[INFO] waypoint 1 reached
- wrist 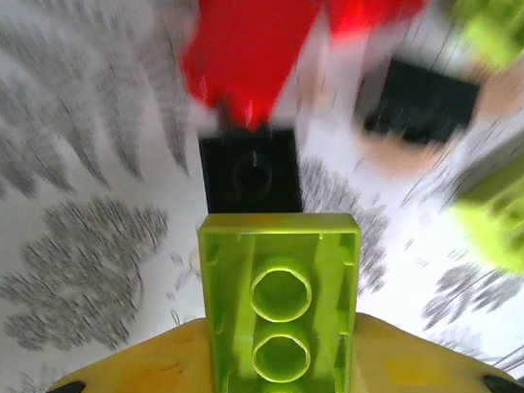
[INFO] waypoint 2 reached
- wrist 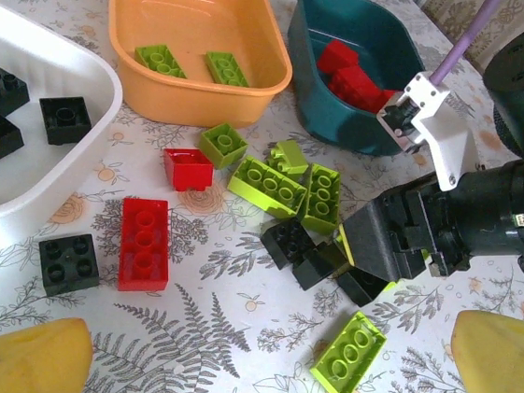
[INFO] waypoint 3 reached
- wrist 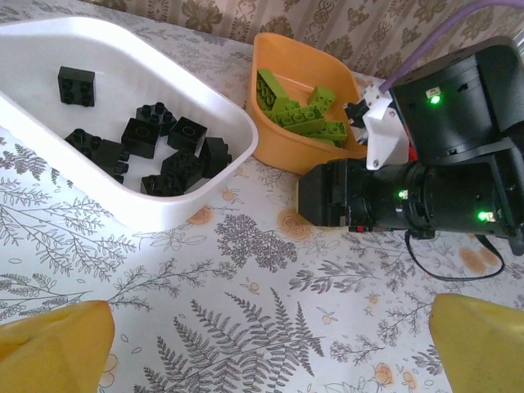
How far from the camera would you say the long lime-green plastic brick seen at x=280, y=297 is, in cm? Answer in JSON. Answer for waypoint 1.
{"answer_cm": 8.1}
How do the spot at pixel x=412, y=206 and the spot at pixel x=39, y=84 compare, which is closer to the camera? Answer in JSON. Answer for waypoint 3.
{"answer": "spot at pixel x=412, y=206"}
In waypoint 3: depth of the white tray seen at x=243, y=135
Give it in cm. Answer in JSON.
{"answer_cm": 33.2}
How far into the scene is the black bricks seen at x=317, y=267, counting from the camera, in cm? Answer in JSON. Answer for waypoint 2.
{"answer_cm": 28.0}
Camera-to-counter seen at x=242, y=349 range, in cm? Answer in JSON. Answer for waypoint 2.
{"answer_cm": 25.7}
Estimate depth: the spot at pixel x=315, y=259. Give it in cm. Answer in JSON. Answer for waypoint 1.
{"answer_cm": 7.8}
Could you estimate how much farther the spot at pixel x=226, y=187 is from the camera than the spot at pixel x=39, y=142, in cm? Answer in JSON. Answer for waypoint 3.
{"answer_cm": 9.4}
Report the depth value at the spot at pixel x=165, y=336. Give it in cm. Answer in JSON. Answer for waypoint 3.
{"answer_cm": 23.5}
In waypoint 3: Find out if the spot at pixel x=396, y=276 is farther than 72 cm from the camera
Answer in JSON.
{"answer": false}
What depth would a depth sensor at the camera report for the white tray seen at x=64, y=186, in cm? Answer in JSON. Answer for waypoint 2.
{"answer_cm": 23.6}
